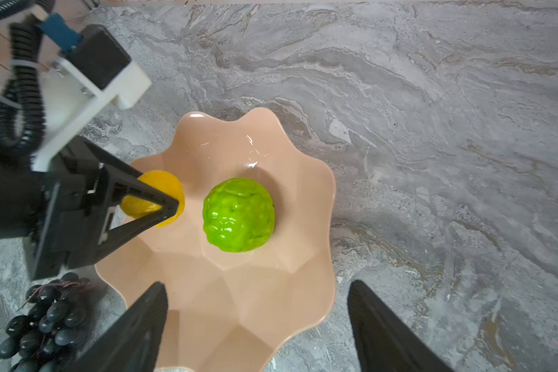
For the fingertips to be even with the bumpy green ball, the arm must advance 10.8 centimetres.
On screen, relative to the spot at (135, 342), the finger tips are higher.
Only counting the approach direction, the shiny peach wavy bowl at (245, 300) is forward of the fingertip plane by 8.8 centimetres.
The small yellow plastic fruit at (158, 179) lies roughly 15.9 centimetres from the fingertips.
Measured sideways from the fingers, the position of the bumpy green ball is 1.3 centimetres to the left.
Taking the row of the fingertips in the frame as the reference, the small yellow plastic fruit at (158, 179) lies above it.
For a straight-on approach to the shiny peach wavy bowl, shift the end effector 0.8 centimetres to the left and 13.4 centimetres down.
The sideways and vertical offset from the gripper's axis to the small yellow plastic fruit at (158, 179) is 9.0 centimetres to the left and 2.4 centimetres down.
